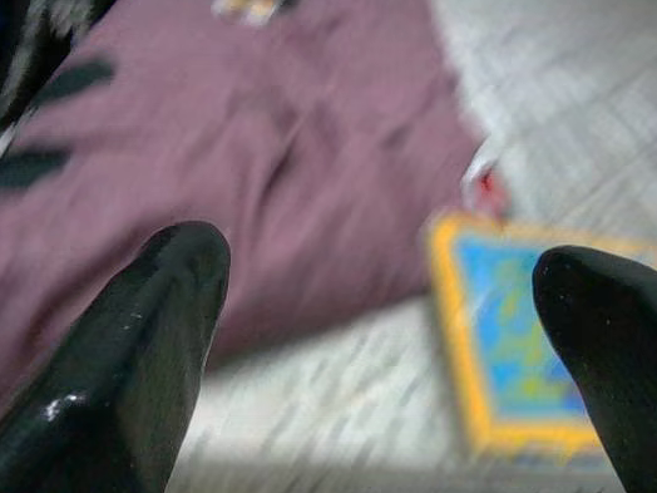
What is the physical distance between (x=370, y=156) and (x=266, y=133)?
0.079 meters

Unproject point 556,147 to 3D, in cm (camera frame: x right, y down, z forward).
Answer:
(24.4, -10.6, 52.8)

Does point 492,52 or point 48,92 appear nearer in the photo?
point 48,92

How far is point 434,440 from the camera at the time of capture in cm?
26.5

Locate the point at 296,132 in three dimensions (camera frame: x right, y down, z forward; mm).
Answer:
(-21, -74, 330)

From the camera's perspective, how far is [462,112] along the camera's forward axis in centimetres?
48.9

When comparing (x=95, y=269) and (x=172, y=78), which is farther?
(x=172, y=78)

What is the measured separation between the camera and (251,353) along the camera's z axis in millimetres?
285

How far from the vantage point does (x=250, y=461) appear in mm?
248

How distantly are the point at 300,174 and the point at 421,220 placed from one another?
0.093 m

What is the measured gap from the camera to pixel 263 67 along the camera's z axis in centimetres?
50.7

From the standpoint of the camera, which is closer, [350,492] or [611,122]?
[350,492]

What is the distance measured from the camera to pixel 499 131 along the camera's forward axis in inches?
20.96

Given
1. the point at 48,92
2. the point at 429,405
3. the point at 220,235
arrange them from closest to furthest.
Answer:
the point at 220,235, the point at 429,405, the point at 48,92

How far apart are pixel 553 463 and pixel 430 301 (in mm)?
116

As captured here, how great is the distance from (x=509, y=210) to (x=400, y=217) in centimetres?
15.0

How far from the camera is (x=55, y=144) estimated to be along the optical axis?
14.41 inches

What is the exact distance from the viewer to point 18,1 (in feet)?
3.002

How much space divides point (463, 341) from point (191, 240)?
9.31 inches

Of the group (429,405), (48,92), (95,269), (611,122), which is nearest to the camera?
(95,269)

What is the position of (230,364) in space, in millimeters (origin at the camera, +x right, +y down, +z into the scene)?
(-53, 63, 279)

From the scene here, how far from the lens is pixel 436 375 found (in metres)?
0.294

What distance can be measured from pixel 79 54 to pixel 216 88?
0.150 metres
